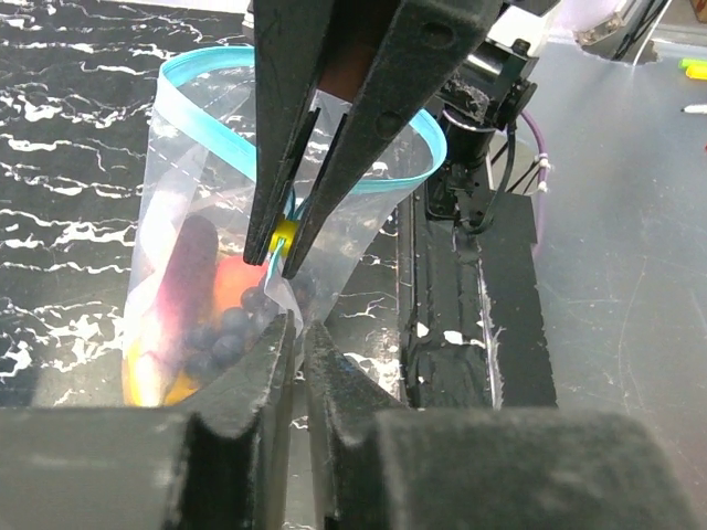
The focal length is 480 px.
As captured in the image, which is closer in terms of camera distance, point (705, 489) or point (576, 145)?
point (705, 489)

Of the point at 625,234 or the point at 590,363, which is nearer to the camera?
the point at 590,363

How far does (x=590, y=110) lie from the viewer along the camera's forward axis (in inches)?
25.16

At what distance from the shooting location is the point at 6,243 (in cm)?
41.7

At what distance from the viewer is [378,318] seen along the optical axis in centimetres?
43.5

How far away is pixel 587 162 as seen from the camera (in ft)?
1.918

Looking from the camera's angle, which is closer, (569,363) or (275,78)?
(275,78)

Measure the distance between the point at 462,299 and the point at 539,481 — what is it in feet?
1.437

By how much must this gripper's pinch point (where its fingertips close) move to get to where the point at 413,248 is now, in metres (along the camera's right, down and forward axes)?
(0.076, -0.036, 0.335)

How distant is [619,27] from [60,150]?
73.7 cm

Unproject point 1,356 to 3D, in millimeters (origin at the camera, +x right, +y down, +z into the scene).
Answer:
(-290, 75, 363)

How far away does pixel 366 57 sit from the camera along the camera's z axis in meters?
0.149

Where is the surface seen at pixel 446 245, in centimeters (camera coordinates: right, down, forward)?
(9.2, -1.9, 48.9)

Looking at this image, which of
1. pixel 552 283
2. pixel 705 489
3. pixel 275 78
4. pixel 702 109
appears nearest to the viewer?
pixel 705 489

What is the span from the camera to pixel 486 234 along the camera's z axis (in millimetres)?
501

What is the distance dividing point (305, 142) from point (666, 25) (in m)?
0.832

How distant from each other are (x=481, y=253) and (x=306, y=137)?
0.353m

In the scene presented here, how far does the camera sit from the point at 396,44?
0.395 feet

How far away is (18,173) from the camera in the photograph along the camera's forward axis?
0.461m

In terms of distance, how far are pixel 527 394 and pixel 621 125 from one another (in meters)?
0.403

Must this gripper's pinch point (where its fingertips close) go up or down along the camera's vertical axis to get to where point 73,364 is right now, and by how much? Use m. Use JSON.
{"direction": "down", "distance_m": 0.062}

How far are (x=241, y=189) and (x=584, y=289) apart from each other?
41.2 cm

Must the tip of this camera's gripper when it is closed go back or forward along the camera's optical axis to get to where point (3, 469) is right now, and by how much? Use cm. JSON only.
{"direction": "back", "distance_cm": 11.9}

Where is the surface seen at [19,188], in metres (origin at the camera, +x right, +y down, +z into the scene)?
(-0.340, -0.079, 0.451)

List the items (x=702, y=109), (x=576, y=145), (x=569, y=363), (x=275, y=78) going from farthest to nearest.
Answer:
1. (x=702, y=109)
2. (x=576, y=145)
3. (x=569, y=363)
4. (x=275, y=78)

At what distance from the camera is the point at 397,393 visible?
0.288 feet

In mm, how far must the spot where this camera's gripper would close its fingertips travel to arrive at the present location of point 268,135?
62
